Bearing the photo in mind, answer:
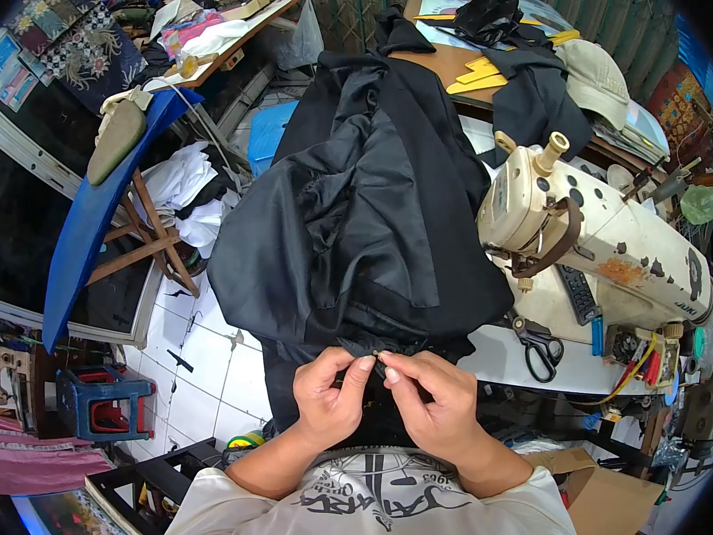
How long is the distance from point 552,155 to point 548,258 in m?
0.076

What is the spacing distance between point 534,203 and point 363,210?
0.170 meters

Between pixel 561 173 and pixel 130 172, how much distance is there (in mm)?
991

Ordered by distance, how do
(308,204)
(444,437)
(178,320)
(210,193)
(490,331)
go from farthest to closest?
(178,320)
(210,193)
(490,331)
(308,204)
(444,437)

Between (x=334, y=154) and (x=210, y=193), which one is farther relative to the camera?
(x=210, y=193)

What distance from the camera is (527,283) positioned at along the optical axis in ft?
0.797

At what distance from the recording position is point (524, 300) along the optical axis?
0.357 metres

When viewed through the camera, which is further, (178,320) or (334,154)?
(178,320)

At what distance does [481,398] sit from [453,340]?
0.736 meters

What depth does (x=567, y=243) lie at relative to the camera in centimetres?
14.2

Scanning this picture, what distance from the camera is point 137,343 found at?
1.145 metres

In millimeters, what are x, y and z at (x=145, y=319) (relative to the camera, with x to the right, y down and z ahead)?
(-1199, 297, 1203)

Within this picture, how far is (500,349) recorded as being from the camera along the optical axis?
0.349 meters

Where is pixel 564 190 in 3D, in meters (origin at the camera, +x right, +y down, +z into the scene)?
(0.169, -0.062, 0.168)

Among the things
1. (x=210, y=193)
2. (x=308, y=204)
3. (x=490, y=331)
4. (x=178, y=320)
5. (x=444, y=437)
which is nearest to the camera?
(x=444, y=437)

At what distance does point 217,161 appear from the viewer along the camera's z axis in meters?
0.961

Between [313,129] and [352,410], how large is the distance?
44.6cm

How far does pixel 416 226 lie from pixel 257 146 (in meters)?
0.747

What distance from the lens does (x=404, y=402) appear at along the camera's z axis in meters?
0.220

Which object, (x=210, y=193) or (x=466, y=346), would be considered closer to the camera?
(x=466, y=346)

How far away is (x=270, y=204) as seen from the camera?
0.271 meters

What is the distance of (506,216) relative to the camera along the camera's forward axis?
0.647 ft

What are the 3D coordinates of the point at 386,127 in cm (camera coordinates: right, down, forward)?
(4.3, -19.7, 35.0)
